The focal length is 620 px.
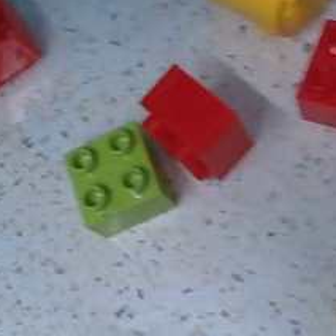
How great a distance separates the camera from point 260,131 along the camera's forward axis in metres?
0.240

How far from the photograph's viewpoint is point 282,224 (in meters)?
0.226

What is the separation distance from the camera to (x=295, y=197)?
22.7cm

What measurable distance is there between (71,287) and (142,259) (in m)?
0.031

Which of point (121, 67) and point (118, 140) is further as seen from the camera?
point (121, 67)

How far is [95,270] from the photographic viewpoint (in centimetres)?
24.4

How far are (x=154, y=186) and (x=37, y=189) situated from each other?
63 mm

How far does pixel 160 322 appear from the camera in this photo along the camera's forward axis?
22.9 centimetres

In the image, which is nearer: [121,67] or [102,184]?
[102,184]

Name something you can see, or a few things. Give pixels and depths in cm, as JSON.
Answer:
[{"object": "green square brick", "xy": [118, 178], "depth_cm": 23.1}]

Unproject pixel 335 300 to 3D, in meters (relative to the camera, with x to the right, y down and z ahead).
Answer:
(0.059, 0.046, 0.211)

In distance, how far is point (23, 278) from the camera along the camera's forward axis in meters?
0.253

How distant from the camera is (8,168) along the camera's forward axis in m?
0.272

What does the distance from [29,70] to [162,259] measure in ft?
0.355

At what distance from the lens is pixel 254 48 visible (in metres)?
0.252

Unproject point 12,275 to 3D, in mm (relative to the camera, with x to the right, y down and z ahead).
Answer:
(-64, 44, 256)

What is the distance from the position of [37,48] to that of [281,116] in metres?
0.113
